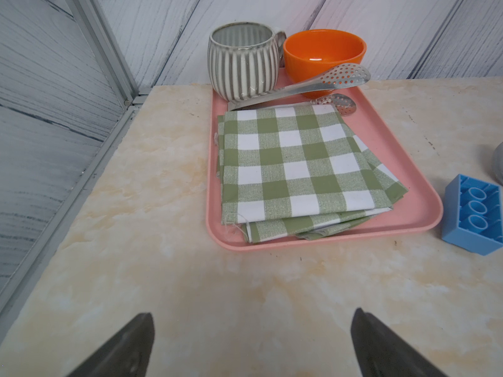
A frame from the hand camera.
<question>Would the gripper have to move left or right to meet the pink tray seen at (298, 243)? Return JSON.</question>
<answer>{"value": "right"}</answer>
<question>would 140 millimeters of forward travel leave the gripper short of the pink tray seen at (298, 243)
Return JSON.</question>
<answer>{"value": false}</answer>
